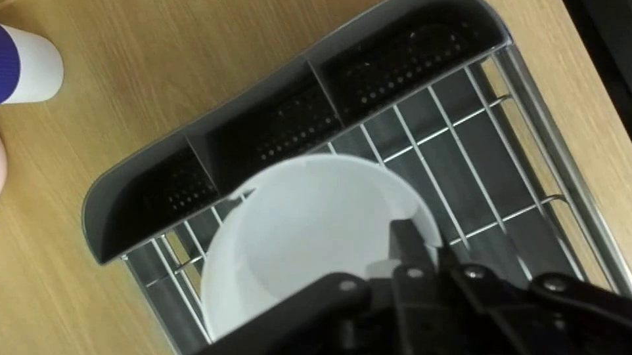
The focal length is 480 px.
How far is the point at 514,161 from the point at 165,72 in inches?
13.06

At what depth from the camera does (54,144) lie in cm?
51.4

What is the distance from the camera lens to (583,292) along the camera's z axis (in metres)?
0.114

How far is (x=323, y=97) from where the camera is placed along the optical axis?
396mm

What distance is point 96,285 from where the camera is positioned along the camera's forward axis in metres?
0.526

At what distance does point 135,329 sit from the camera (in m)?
0.524

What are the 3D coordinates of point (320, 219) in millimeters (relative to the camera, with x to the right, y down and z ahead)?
(2, 17, 196)

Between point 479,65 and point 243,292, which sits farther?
point 479,65

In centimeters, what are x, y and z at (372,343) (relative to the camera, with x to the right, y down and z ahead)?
(1.5, 4.3, 12.3)

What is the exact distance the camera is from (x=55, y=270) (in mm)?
534

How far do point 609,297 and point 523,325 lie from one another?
0.033 metres

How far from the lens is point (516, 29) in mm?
400

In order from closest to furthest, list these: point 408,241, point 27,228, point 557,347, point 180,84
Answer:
point 557,347
point 408,241
point 180,84
point 27,228

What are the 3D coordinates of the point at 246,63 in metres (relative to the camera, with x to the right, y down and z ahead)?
(-0.064, -0.107, 0.457)

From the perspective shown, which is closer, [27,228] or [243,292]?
[243,292]

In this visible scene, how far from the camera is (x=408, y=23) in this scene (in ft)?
1.130

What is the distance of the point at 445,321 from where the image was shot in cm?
9.8

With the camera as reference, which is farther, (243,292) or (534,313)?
(243,292)

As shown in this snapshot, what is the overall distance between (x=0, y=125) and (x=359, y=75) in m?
0.393

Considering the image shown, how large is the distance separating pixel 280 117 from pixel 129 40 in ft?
0.630

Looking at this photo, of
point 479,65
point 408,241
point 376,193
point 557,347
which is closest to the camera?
point 557,347

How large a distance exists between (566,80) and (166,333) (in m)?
0.383

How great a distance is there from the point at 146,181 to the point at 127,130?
121mm
